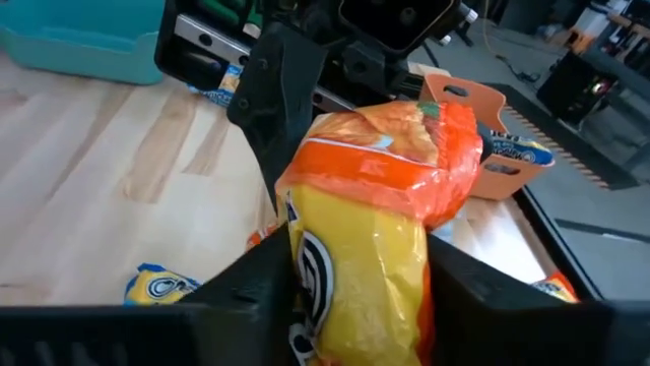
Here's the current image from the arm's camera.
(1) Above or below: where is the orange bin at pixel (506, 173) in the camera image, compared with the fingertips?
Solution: above
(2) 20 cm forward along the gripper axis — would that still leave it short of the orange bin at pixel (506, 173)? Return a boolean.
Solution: true
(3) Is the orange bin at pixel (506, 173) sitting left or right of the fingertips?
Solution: right
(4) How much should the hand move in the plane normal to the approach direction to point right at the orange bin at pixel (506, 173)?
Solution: right 21.2 cm, down 7.4 cm
